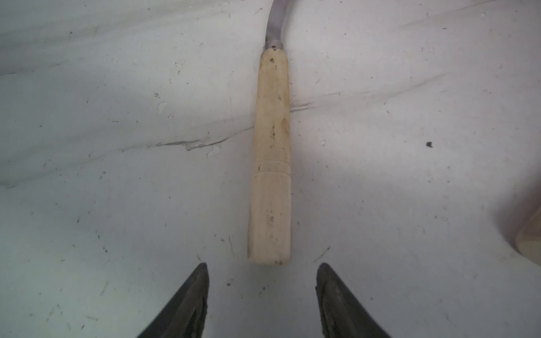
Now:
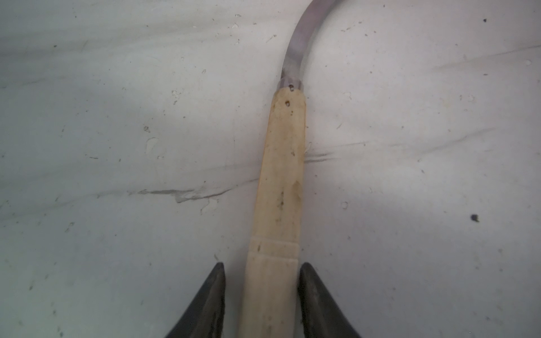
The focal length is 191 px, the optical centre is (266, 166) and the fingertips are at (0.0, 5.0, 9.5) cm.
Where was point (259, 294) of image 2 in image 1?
[262, 197]
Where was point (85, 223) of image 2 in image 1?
[114, 171]
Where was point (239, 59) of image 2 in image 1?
[231, 31]
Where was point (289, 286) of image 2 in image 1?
[284, 191]
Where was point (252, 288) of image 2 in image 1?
[256, 195]
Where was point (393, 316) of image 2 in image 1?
[362, 220]
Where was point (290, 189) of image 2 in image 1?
[280, 124]
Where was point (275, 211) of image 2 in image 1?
[268, 140]
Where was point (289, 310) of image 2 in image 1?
[286, 207]
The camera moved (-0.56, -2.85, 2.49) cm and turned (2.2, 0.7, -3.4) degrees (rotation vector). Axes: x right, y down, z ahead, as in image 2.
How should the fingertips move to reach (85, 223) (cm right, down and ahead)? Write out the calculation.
In image 1: (114, 171)
Lens distortion: small
Corrected for the turn = (114, 171) rotated by (-2.2, -0.7, 3.4) degrees = (110, 169)
Disparity in y = 169 - 223 = -54 px
Pixels from centre = 169 - 166 = 3 px
Depth = (focal length * move down - pixels from centre * move ahead) / disparity = (191 * (-2.85) - 3 * 2.49) / (-54) = (-544.35 - 7.47) / (-54) = -551.82 / (-54) = 10.2 cm
Right of the camera = (x - centre x) * depth / focal length = (85 - 266) * 10.2 / 191 = -9.7 cm
Down from the camera = (y - centre y) * depth / focal length = (223 - 166) * 10.2 / 191 = 3.0 cm
From the fingertips = (right, down, depth) - fingertips = (-9.7, 3.0, 10.2) - (0.0, 5.0, 9.5) = (-9.7, -2.0, 0.7) cm
If I closed now, would that point be between the fingertips? no
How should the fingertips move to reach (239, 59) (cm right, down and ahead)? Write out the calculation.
In image 1: (231, 31)
Lens distortion: small, but non-square pixels can throw off triangulation
Estimated depth ~ 13.9 cm
Right of the camera ~ -2.0 cm
Down from the camera ~ -7.3 cm
From the fingertips = (right, down, depth) - fingertips = (-2.0, -7.3, 13.9) - (0.0, 5.0, 9.5) = (-2.0, -12.3, 4.4) cm
If I closed now, would that point be between the fingertips? no
